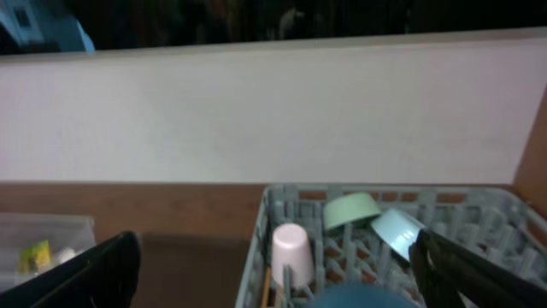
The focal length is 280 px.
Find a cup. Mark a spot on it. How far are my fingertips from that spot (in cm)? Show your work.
Where the fingertips would meet: at (270, 254), depth ≈ 9.5 cm
Cup: at (291, 251), depth ≈ 43.4 cm
Forward = object depth - fingertip depth = 43.4 - 9.5 = 33.9 cm
Right of the fingertips ≈ 3.3 cm
Down from the fingertips ≈ 11.9 cm
Distance = √(forward² + right² + down²) = √(33.9² + 3.3² + 11.9²) = 36.1 cm
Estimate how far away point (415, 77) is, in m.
0.64
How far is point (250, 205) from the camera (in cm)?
71.2
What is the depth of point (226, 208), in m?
0.71
